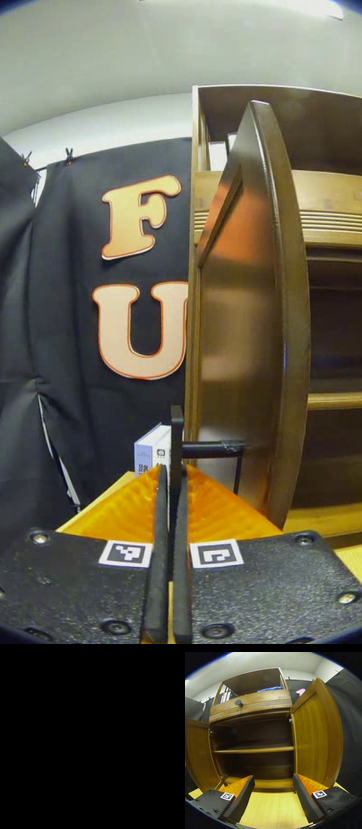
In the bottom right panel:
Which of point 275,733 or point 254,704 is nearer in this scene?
point 254,704

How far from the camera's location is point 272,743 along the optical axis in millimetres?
688

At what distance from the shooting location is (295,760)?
37.0 cm

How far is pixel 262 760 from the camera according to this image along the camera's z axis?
2.449 ft

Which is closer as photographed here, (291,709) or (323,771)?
(323,771)

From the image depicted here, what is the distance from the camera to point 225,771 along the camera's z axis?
538 mm

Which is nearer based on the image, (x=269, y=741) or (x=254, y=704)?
(x=254, y=704)

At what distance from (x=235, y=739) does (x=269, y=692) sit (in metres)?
0.585

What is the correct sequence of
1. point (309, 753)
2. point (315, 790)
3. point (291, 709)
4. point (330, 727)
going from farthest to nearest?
point (291, 709), point (309, 753), point (330, 727), point (315, 790)

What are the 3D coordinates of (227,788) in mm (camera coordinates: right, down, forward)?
(-69, 81, 81)

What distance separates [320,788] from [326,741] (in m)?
0.104

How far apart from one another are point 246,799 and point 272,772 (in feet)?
1.956

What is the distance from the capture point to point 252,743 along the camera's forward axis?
2.332 ft

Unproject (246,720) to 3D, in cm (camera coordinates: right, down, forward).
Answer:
(-17.7, -15.6, 49.0)

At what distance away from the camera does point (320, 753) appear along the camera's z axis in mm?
163

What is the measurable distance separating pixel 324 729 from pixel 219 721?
0.584 m

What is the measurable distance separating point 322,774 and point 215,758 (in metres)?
0.637

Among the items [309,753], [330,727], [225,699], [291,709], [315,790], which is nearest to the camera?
[315,790]

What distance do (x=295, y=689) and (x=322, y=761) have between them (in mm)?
1004

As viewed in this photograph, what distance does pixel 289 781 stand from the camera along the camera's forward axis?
46.5 centimetres

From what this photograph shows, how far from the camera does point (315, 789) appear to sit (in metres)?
0.075

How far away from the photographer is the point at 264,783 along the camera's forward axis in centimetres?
47.5

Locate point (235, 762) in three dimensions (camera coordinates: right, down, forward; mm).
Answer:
(-387, 257, 704)
